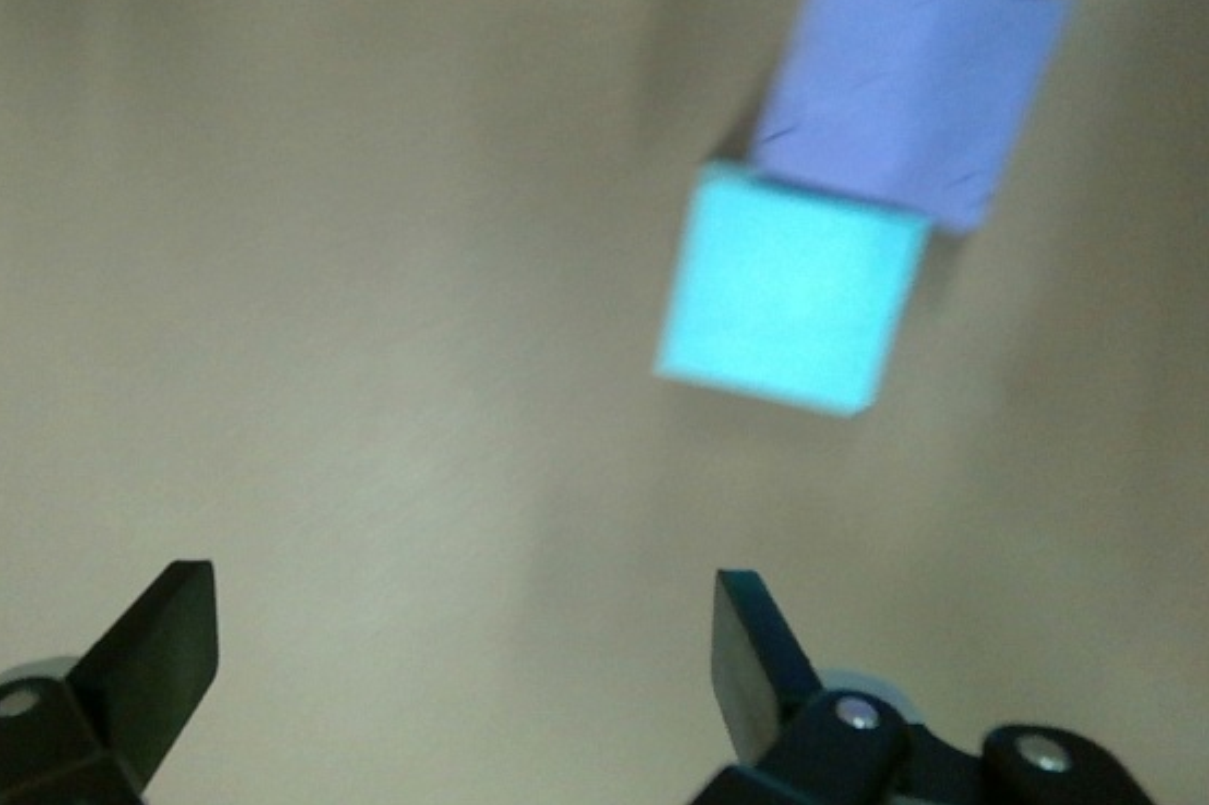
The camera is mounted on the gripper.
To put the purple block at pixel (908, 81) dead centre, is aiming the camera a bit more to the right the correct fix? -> yes
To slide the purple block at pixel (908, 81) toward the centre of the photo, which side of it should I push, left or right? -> right
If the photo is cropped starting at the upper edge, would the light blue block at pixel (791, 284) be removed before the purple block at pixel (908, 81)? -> no
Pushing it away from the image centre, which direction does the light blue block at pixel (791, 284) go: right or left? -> right
